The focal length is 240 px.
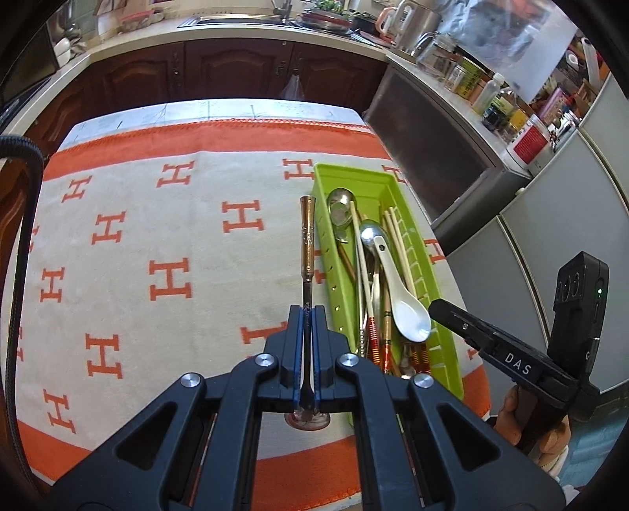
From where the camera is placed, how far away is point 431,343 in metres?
0.228

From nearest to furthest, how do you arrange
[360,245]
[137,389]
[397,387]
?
[397,387], [137,389], [360,245]

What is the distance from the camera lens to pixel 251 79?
686 mm

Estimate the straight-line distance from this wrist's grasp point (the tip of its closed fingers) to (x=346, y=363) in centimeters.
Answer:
5.6

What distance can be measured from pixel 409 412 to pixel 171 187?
0.320 metres

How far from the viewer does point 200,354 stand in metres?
0.187

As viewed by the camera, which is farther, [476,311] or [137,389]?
[476,311]

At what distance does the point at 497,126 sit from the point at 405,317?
0.681 meters

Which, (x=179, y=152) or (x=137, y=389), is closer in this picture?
(x=137, y=389)

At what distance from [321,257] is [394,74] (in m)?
0.834

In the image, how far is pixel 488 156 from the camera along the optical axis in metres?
0.451

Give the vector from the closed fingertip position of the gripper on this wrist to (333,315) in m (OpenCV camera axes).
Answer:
(0.025, 0.033, 0.104)

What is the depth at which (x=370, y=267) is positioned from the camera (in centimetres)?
26.1

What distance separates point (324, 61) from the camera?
68.9cm

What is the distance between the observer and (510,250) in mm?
441

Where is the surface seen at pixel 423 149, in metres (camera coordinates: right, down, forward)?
(0.367, -0.310, 0.667)

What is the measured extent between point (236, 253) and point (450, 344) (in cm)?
24.4

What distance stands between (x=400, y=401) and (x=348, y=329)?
12.7 cm

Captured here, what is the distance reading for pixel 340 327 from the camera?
0.697ft

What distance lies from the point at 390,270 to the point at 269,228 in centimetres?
14.3

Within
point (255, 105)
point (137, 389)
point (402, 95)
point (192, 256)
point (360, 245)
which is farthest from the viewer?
point (402, 95)

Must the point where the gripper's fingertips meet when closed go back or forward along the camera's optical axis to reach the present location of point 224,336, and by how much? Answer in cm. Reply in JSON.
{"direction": "forward", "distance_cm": 7.1}

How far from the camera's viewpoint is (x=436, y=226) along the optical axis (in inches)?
26.04

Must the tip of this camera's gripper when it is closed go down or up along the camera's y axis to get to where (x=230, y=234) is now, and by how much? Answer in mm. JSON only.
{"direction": "up", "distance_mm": 49}

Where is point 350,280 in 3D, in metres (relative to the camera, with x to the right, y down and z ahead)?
(0.046, 0.036, 0.262)

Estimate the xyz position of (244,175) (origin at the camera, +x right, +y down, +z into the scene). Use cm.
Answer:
(-8.4, -9.5, 30.4)

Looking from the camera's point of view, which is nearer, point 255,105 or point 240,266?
point 240,266
